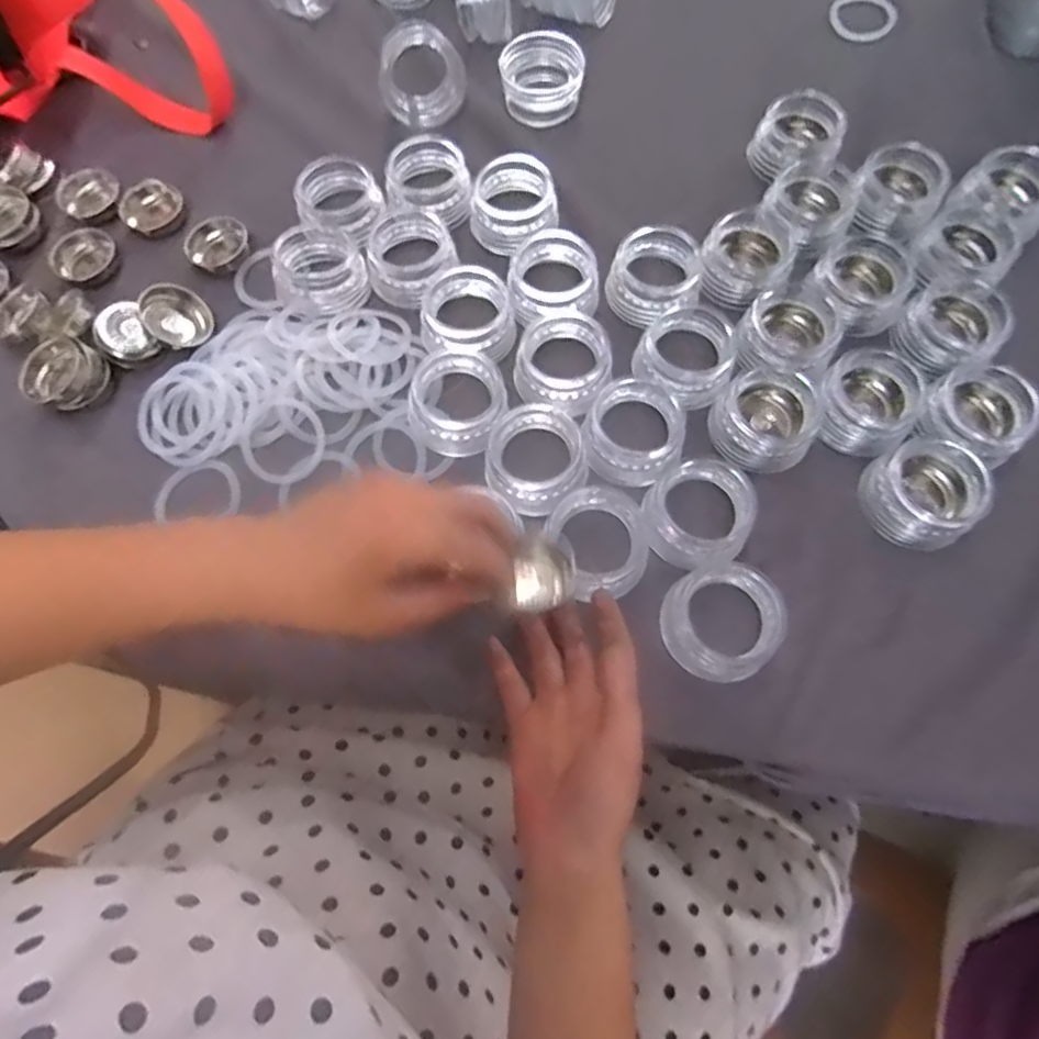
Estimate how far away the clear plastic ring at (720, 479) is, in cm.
38.4
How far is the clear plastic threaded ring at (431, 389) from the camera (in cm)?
41.3
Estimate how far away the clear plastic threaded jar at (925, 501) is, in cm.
38.5
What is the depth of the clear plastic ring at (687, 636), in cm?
36.4
